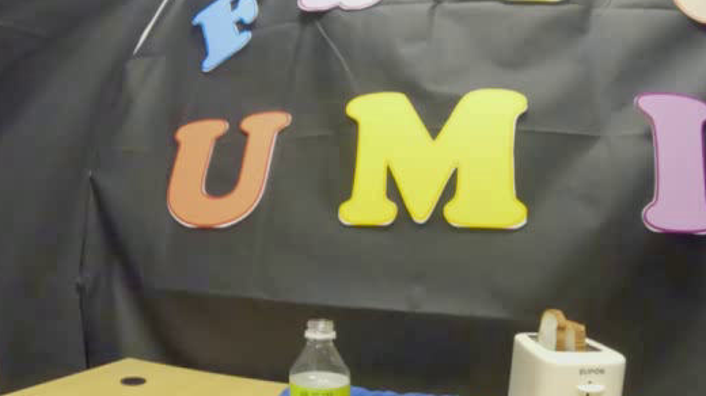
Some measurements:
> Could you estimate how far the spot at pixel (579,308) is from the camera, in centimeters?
Around 62.7 centimeters.
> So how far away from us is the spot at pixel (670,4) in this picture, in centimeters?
71.4 centimeters from the camera.
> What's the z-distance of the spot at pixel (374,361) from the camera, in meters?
0.736 meters or so.
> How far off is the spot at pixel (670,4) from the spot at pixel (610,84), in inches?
Straight line: 13.9 inches.
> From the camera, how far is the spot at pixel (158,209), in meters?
1.062 meters from the camera.
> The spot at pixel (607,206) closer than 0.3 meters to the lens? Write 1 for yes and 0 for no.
0
